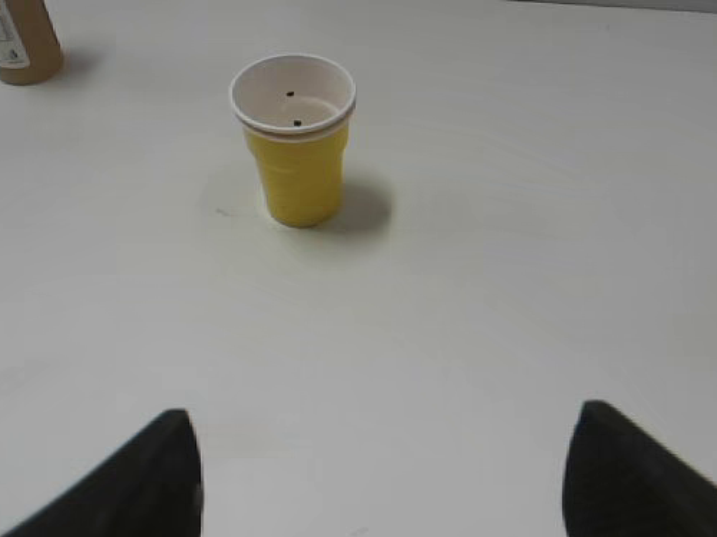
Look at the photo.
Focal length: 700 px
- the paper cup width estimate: 0.058 metres
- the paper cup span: 0.098 metres
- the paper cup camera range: 0.381 metres
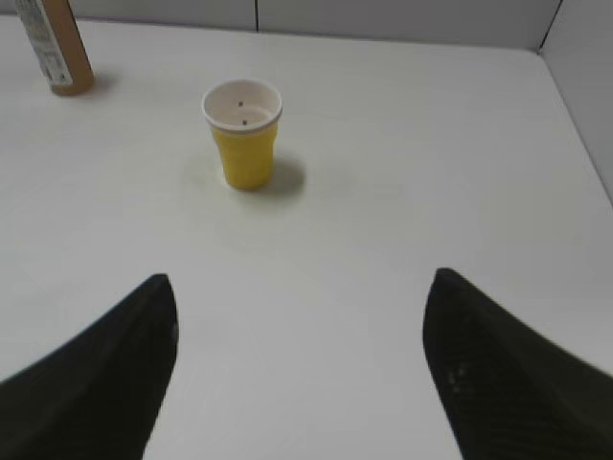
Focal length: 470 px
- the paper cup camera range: 0.408 metres
